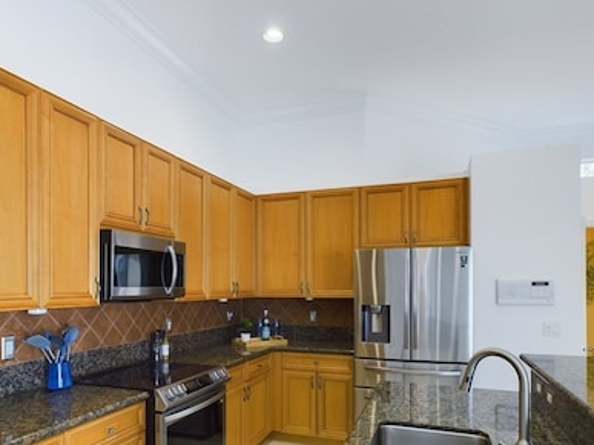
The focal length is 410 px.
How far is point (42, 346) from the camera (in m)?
2.137
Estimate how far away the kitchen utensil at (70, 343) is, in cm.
222.7
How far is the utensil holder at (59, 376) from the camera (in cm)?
218.6
